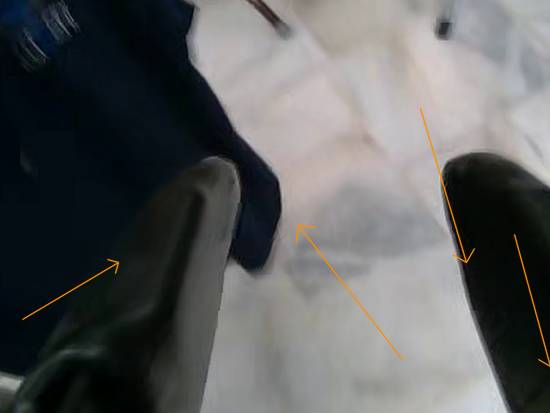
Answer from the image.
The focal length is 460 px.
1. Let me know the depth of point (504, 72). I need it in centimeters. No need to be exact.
76 centimeters
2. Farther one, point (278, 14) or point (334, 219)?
Point (278, 14)
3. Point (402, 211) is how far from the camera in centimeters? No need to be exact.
72 centimeters
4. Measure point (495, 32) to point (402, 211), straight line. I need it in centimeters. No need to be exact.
38 centimeters
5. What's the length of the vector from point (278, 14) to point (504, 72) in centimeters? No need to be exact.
46 centimeters
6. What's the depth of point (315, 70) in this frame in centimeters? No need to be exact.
85 centimeters
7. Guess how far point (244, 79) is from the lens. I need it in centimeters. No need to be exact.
88 centimeters
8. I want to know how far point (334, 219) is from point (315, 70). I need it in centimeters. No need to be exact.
30 centimeters
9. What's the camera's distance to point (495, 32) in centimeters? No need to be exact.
79 centimeters
